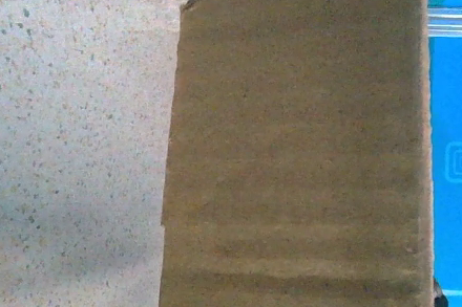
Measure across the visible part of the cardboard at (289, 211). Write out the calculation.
Real span ≈ 5.0 cm
Edges: (164, 206), (431, 218)
Span in the image = √((431 − 164)² + (218 − 206)²) = 267 px
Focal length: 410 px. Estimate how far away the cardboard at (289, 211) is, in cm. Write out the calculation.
Depth = focal length × real span / span in the image = 410 × 5.0 / 267 = 7.7 cm
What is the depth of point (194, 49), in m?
0.08
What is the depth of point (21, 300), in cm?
21.1
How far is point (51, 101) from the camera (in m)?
0.23
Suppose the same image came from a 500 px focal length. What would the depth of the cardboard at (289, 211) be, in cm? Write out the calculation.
Depth = focal length × real span / span in the image = 500 × 5.0 / 267 = 9.4 cm
